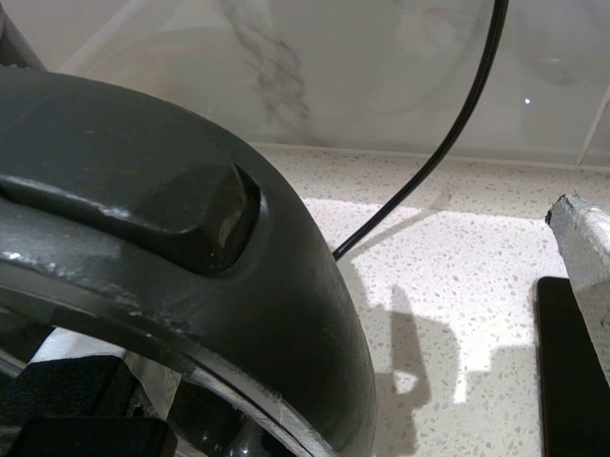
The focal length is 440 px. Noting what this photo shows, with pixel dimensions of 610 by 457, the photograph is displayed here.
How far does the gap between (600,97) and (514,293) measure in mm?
133

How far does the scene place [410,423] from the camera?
0.244 metres

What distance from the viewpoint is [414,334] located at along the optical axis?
0.912 ft

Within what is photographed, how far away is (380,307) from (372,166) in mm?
109

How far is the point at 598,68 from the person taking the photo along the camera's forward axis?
0.238m

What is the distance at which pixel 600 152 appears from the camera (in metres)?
0.278

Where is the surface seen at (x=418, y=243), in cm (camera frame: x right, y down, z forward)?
(8.6, 1.1, 32.2)

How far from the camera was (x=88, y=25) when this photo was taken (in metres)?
0.309

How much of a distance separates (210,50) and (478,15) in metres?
0.170

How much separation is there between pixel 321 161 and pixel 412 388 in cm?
18.2

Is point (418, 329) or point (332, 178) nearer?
point (418, 329)

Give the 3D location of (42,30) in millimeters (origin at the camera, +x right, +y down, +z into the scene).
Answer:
(-181, -137, 323)

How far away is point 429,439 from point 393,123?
204 millimetres

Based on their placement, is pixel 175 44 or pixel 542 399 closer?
pixel 542 399

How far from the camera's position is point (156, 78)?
329 mm

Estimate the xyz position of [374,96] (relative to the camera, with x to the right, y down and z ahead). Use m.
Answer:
(0.047, -0.088, 0.293)

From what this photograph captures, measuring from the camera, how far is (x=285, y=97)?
12.33 inches

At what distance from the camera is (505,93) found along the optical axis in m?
0.265

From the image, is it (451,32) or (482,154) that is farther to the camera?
(482,154)

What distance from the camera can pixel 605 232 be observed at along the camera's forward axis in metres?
0.089

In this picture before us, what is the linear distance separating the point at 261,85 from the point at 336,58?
0.194 feet
